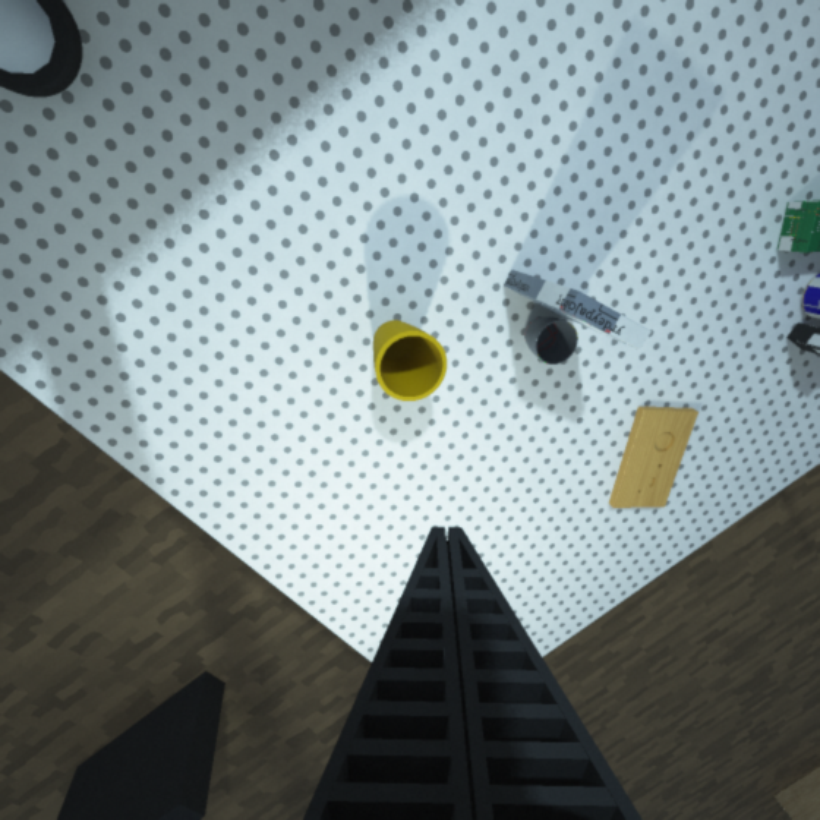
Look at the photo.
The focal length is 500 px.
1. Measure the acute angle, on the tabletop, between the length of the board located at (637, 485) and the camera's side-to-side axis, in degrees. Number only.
83
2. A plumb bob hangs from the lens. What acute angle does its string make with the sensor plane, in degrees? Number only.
64
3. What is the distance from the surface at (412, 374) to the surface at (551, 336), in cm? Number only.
19.0
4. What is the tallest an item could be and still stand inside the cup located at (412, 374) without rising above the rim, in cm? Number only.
9.6
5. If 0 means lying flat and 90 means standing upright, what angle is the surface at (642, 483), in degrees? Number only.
1
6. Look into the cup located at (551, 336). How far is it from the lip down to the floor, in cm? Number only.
4.5
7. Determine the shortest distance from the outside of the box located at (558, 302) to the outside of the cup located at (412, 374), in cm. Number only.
10.7
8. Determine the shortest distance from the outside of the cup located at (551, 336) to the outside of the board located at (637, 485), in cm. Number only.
17.5
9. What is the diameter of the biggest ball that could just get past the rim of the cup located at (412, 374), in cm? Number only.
6.4
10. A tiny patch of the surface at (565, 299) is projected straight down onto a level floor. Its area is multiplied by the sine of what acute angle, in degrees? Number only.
1
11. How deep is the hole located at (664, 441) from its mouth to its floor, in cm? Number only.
0.5
